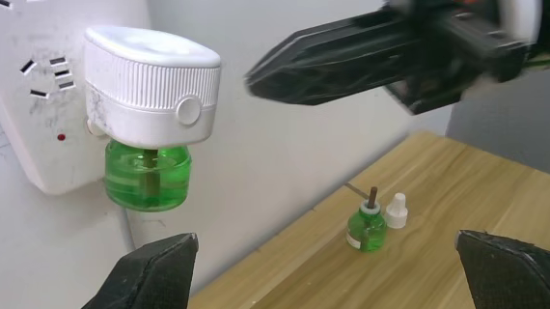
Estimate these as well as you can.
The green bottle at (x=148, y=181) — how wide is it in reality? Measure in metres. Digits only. 0.037
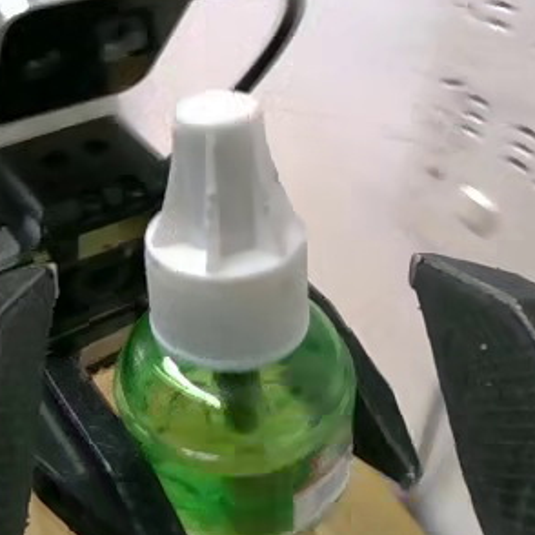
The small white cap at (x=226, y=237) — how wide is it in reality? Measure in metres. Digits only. 0.023
